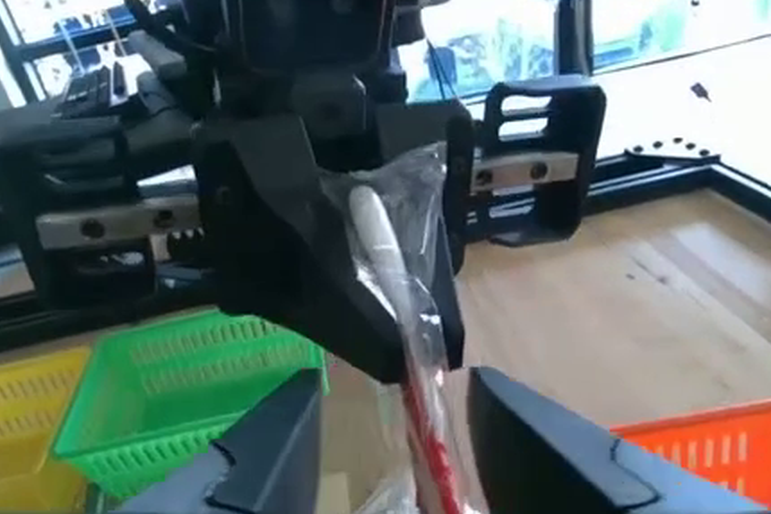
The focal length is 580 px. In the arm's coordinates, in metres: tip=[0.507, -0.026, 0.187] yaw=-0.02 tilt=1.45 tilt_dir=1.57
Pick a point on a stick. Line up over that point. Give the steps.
Stick: pixel (431, 450)
Where the gripper would land: (405, 392)
Error right in the image ~ 0.003 m
Error up in the image ~ -0.005 m
Image right, in the arm's axes = (cos(yaw), sin(yaw)) = (cos(-0.02), sin(-0.02)) = (1.000, -0.020)
Image up, in the arm's axes = (-sin(yaw), cos(yaw)) = (0.020, 1.000)
Move = error right * image right + error up * image up = 0.003 * (1.000, -0.020) + (-0.005) * (0.020, 1.000) = (0.003, -0.005) m
Goal = tip + move = (0.507, -0.026) + (0.003, -0.005) = (0.510, -0.031) m
Length of the move = sqrt(0.003**2 + (-0.005)**2) = 0.006 m
Lined up to begin with (within 0.02 m)? 0.006 < 0.02, so yes
